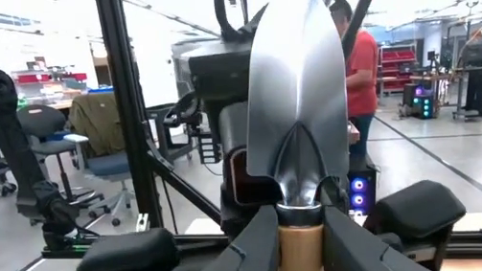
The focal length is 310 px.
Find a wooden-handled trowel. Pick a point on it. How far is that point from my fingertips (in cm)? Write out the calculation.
Where the fingertips would meet: pixel (304, 223), depth: about 10.9 cm
Wooden-handled trowel: pixel (298, 138), depth: about 10.5 cm
Forward = object depth - fingertip depth = 10.5 - 10.9 = -0.4 cm
Right of the fingertips: about -0.2 cm
Down from the fingertips: about -3.0 cm
Distance = sqrt(forward^2 + right^2 + down^2) = sqrt((-0.4)^2 + (-0.2)^2 + (-3.0)^2) = 3.0 cm
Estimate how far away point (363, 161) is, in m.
2.492
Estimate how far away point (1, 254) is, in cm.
267.3
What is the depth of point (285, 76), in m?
0.106
